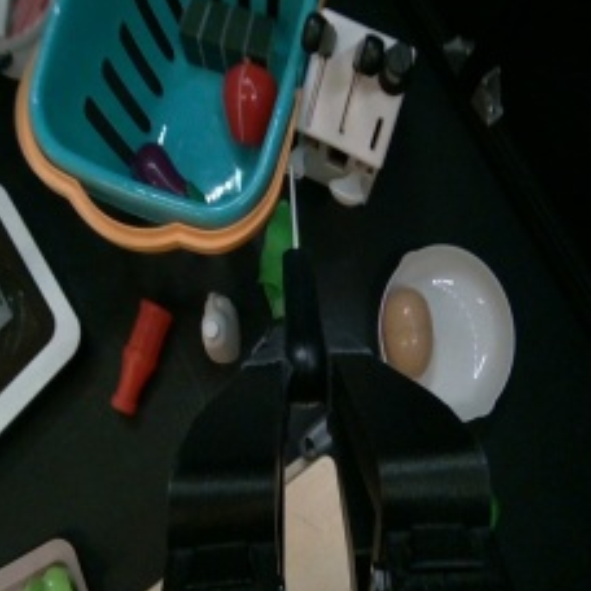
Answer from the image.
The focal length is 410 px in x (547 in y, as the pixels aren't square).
Seen from the camera, of the basket at (x=174, y=84) and the knife at (x=304, y=314) the further one is the basket.
In this image, the depth of pixel (x=71, y=16) is roughly 0.275 m.
Measured from the camera, the egg at (x=408, y=333) is 0.348 m away.
The distance between the lens and pixel (x=29, y=460) is 0.341 m.
The z-distance from the camera to pixel (x=395, y=519) is 0.073 m.
